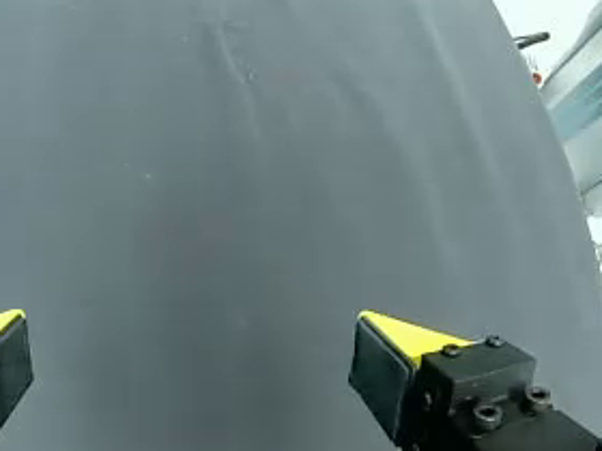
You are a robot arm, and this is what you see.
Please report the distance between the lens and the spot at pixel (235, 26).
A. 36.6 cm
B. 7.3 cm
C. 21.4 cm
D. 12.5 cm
A.
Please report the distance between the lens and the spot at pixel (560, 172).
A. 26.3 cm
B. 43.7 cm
B.
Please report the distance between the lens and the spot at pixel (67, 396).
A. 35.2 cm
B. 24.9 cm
B.
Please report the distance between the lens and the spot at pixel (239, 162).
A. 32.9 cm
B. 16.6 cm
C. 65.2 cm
A.
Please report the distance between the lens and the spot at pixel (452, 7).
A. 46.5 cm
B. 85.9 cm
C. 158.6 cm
A.
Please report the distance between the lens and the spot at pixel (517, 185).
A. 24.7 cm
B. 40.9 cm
B.
